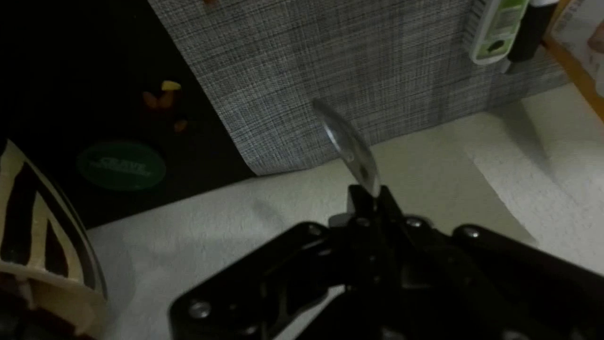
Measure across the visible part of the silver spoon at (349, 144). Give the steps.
Actual span ~ 1.3 cm
Edges: (338, 152), (362, 137)
Span in pixels = sqrt((362 - 338)**2 + (152 - 137)**2) = 28 px
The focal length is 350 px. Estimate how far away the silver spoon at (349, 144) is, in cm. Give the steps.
Distance = focal length * actual span / span in pixels = 350 * 1.3 / 28 = 16.2 cm
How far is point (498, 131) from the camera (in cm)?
42.2
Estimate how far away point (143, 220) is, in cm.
48.4
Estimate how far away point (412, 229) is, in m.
0.124
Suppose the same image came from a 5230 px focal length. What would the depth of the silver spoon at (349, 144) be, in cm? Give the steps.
Distance = focal length * actual span / span in pixels = 5230 * 1.3 / 28 = 242.8 cm
